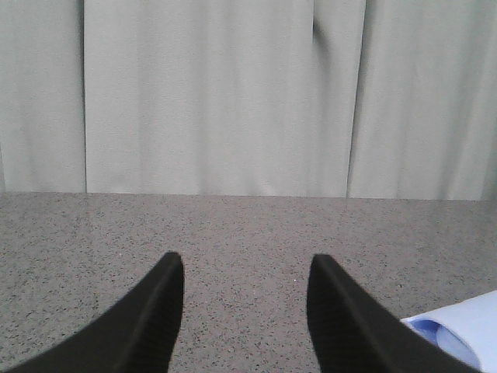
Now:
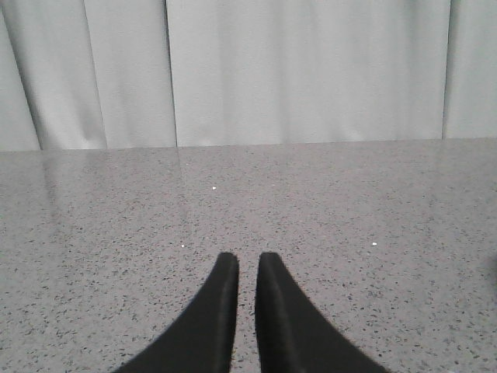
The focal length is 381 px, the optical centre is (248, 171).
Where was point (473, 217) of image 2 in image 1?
hidden
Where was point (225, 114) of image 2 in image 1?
[141, 163]
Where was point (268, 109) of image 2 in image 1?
[186, 160]
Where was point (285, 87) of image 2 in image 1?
[204, 139]
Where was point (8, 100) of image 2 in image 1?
out of view
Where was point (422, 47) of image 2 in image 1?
[331, 114]
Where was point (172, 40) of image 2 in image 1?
[87, 85]
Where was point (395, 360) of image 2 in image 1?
out of view
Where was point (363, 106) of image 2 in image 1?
[277, 163]
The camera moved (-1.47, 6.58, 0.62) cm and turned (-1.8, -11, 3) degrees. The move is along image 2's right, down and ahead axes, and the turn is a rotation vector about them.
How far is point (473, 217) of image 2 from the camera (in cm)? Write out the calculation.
In image 1: hidden, so can't triangulate
Depth by eye: about 36.8 cm
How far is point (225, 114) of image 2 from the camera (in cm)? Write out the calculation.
In image 1: (141, 163)
Lens distortion: small
Corrected for the turn = (141, 163) rotated by (1.8, 11, -3) degrees = (216, 155)
Parallax in y = 155 - 114 = 41 px
Pixels from centre = 155 - 171 = -16 px
Depth = (focal length * move down - pixels from centre * move ahead) / parallax = (381 * 6.58 - (-16) * 0.62) / 41 = (2506.98 - (-9.92)) / 41 = 2516.9 / 41 = 61.4 cm
